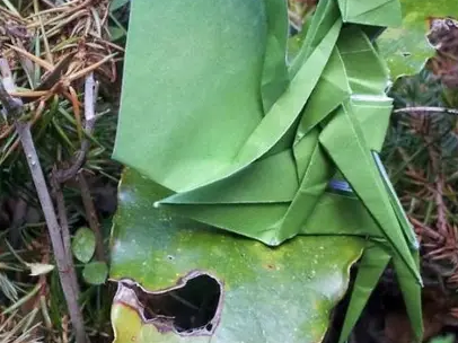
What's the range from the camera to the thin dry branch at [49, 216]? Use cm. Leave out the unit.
31.0
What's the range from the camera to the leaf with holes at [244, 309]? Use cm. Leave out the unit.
29.2
